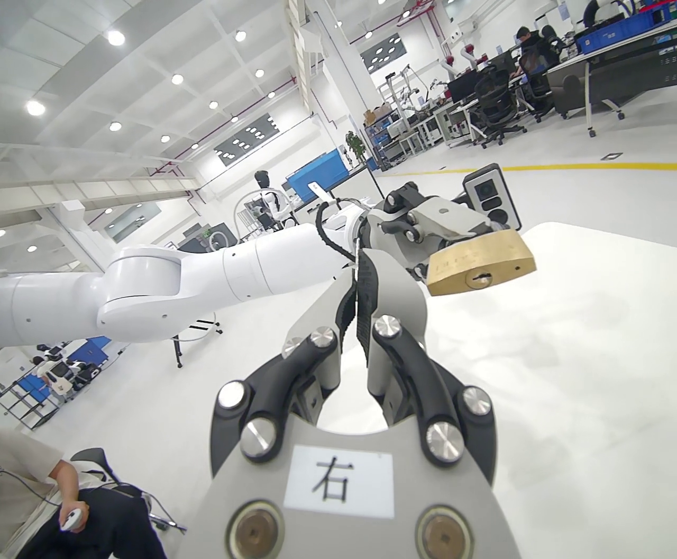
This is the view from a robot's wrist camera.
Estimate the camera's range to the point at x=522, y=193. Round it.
80 in.
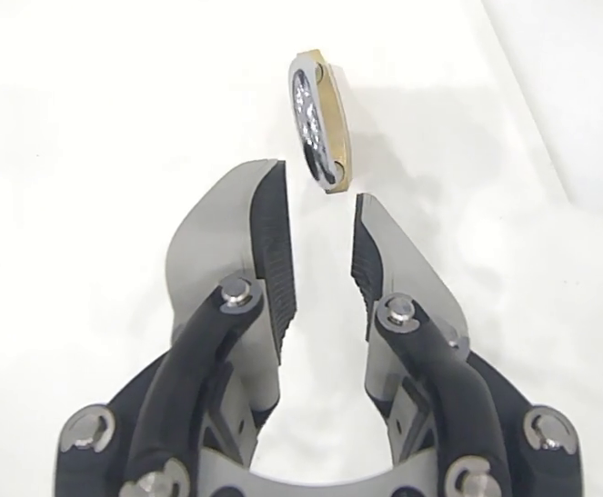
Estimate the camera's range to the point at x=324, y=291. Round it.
7 in.
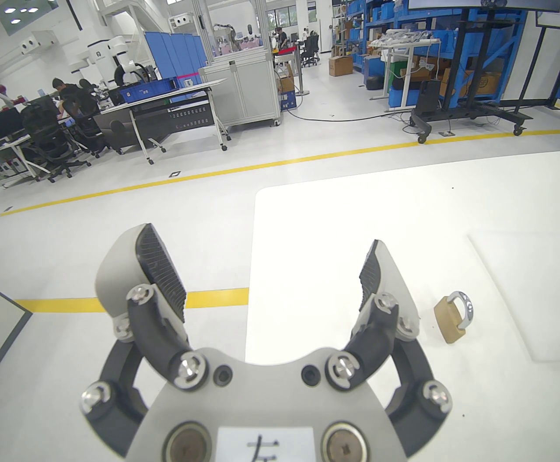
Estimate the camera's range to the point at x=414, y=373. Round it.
3 in.
